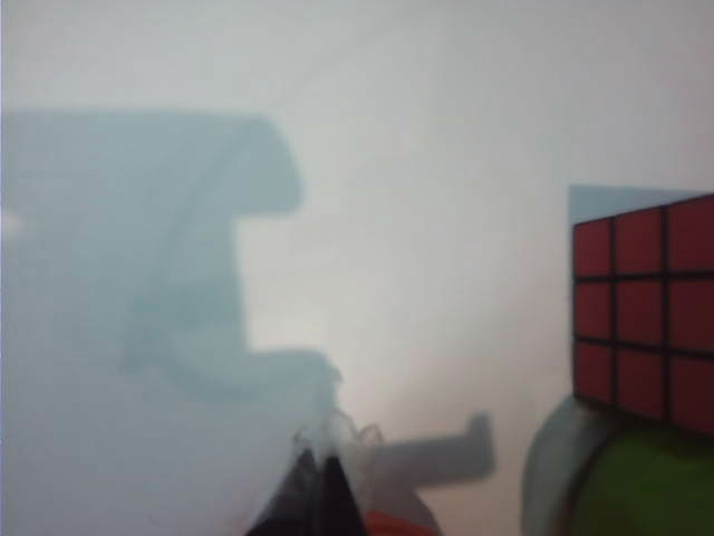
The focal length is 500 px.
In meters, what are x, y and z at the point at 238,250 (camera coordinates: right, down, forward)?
(-0.036, -0.005, 0.142)

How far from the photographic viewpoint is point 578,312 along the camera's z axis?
16.2cm

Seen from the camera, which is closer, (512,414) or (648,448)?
(648,448)

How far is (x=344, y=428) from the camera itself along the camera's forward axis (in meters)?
0.15

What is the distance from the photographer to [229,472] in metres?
0.14

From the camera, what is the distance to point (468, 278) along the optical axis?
0.16 metres

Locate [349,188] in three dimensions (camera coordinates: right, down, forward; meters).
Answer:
(-0.005, -0.024, 0.150)

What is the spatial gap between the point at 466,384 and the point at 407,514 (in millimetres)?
42

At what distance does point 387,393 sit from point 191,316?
0.06 meters

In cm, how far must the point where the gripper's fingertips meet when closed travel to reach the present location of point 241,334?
5.6

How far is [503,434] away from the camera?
158 millimetres

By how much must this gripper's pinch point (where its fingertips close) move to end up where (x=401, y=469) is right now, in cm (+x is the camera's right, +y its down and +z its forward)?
(1.9, 2.1, 5.5)

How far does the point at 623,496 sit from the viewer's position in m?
0.13

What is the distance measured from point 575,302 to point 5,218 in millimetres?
165

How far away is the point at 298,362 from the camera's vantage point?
0.473ft

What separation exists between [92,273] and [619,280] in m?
0.14

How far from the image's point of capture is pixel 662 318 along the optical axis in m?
0.13

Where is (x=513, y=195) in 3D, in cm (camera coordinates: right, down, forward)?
(4.7, -2.3, 16.2)

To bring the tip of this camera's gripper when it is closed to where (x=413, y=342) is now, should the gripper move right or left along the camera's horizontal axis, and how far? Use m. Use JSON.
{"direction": "right", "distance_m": 0.023}

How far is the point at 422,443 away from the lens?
0.498 feet

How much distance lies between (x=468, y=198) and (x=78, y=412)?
12.4cm

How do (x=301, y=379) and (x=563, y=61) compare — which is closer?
(x=301, y=379)

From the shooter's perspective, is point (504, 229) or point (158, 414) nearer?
point (158, 414)

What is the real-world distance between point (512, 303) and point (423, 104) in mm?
68

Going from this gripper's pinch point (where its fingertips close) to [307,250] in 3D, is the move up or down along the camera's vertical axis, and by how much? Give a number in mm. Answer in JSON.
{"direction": "up", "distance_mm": 43}
